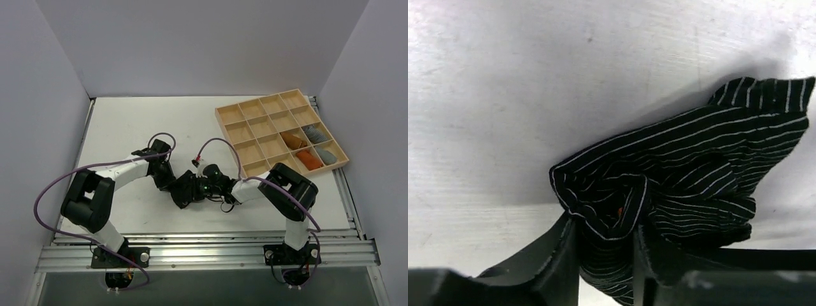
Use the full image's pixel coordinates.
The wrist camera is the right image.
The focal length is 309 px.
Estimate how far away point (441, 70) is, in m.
0.097
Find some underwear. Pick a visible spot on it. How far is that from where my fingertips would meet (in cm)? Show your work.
Where the fingertips would meet: pixel (609, 211), depth ≈ 14.9 cm
Underwear: pixel (684, 172), depth ≈ 15.0 cm
Forward = object depth − fingertip depth = 15.0 − 14.9 = 0.1 cm
Right of the fingertips ≈ 3.6 cm
Down from the fingertips ≈ -1.9 cm
Total distance = √(forward² + right² + down²) = √(0.1² + 3.6² + (-1.9)²) = 4.1 cm
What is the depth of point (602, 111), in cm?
12.6
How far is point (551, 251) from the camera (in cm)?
8.9
